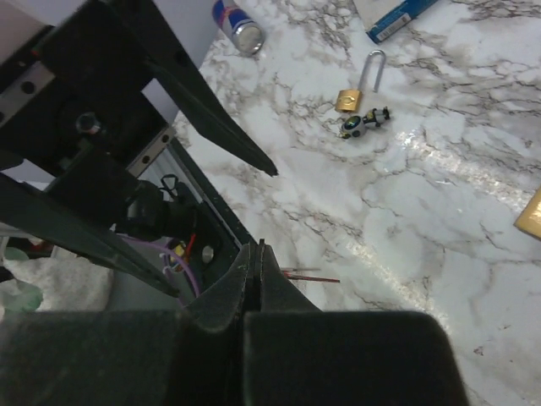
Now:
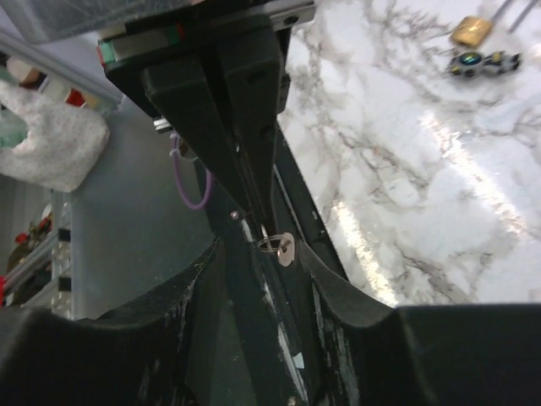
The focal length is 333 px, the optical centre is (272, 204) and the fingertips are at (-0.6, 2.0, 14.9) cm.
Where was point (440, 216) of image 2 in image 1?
[380, 256]
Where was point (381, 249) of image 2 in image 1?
[346, 302]
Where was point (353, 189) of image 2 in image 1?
[309, 255]
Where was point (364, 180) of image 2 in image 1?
[315, 245]
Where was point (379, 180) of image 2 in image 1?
[325, 241]
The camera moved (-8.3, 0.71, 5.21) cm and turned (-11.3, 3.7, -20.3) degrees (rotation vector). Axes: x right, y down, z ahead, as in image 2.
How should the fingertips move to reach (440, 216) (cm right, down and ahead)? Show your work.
Same point in image 1: (380, 256)
Lens distortion: small
Corrected for the turn = (380, 256) rotated by (11.3, -3.7, 20.3) degrees = (343, 220)
Parallax in x = 343 - 440 = -97 px
Pixels from centre = 343 - 272 = 71 px
Depth = (focal length × move right - pixels from centre × move ahead) / parallax = (333 × (-8.3) - 71 × 5.21) / (-97) = (-2763.9 - 369.91) / (-97) = -3133.81 / (-97) = 32.3 cm
Right of the camera ≈ 16.5 cm
Down from the camera ≈ 1.1 cm
From the fingertips = (right, down, depth) - fingertips = (16.5, 1.1, 32.3) - (-0.6, 2.0, 14.9) = (17.1, -0.9, 17.4) cm
If I closed now, would that point be between the fingertips? no
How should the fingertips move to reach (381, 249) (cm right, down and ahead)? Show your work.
Same point in image 1: (346, 302)
Lens distortion: small
Corrected for the turn = (346, 302) rotated by (11.3, -3.7, 20.3) degrees = (296, 249)
Parallax in x = 296 - 381 = -85 px
Pixels from centre = 296 - 272 = 24 px
Depth = (focal length × move right - pixels from centre × move ahead) / parallax = (333 × (-8.3) - 24 × 5.21) / (-85) = (-2763.9 - 125.04) / (-85) = -2888.94 / (-85) = 34.0 cm
Right of the camera = (x - centre x) × depth / focal length = (381 - 272) × 34.0 / 333 = 11.1 cm
Down from the camera = (y - centre y) × depth / focal length = (249 - 204) × 34.0 / 333 = 4.6 cm
From the fingertips = (right, down, depth) - fingertips = (11.1, 4.6, 34.0) - (-0.6, 2.0, 14.9) = (11.7, 2.6, 19.1) cm
If I closed now, would that point be between the fingertips? no
